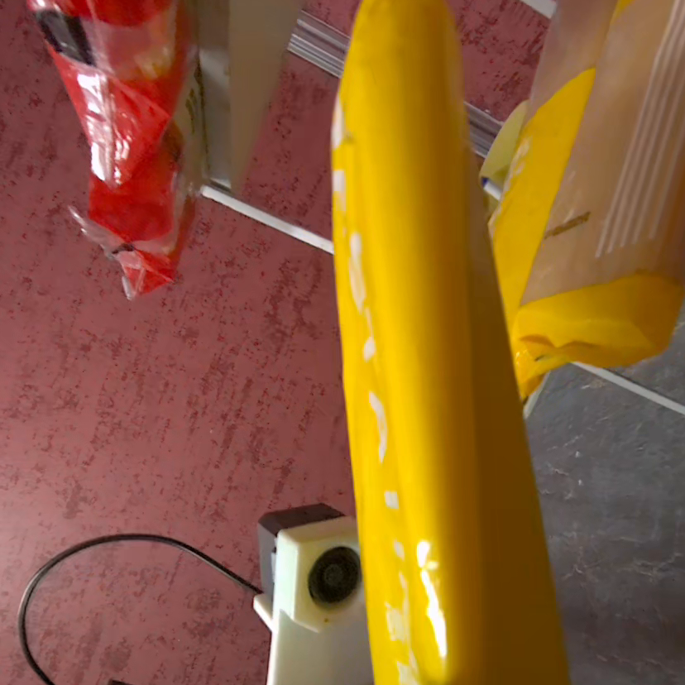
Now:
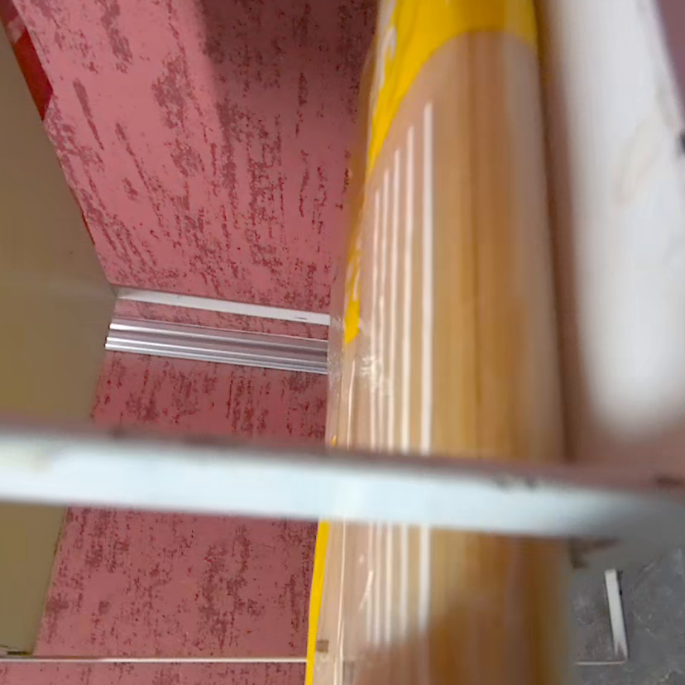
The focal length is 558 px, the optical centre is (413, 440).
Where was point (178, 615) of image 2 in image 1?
[244, 310]
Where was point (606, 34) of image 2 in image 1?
out of view
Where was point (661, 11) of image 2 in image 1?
out of view
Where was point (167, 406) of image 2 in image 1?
[271, 100]
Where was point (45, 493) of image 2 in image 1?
moved
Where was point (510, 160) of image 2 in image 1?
out of view
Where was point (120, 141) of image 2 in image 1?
out of view
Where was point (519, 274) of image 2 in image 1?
out of view
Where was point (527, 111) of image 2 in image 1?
out of view
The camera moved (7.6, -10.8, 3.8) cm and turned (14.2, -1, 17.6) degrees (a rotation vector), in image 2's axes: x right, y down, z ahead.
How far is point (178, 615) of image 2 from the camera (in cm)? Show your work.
Same point in image 1: (244, 310)
Lens distortion: small, but non-square pixels can throw off triangulation
Depth by eye ≈ 68.9 cm
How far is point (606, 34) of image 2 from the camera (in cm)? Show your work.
Same point in image 1: out of view, so can't triangulate
Depth by eye ≈ 7.8 cm
